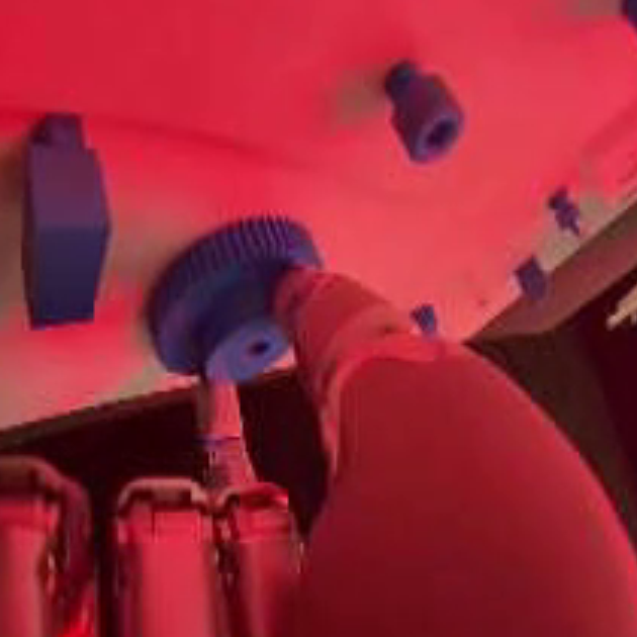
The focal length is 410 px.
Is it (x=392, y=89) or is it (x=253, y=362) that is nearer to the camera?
(x=392, y=89)

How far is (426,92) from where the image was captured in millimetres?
76

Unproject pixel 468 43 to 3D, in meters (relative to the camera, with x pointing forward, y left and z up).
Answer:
(0.083, -0.032, 0.050)

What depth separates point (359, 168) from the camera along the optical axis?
10.3cm

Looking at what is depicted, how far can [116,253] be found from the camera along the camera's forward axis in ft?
0.315

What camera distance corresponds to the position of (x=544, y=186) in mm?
180

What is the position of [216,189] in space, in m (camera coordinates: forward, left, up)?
(0.099, 0.025, 0.026)

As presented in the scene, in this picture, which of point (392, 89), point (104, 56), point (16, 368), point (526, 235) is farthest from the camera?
point (526, 235)

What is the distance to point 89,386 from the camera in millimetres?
135

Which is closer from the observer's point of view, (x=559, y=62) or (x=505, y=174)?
(x=559, y=62)

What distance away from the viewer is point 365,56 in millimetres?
75

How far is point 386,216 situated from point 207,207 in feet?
0.215

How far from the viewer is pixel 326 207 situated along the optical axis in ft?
0.409

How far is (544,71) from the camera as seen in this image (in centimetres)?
10.1

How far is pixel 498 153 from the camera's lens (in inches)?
5.18

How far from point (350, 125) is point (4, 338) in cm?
9.9

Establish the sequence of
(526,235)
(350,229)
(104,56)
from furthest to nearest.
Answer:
1. (526,235)
2. (350,229)
3. (104,56)

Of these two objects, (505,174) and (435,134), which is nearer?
(435,134)

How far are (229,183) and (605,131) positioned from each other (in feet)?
0.552

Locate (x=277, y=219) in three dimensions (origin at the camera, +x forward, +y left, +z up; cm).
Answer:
(11.7, 1.2, 2.3)

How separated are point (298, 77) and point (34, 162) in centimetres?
4.6

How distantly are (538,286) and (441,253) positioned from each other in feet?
0.399
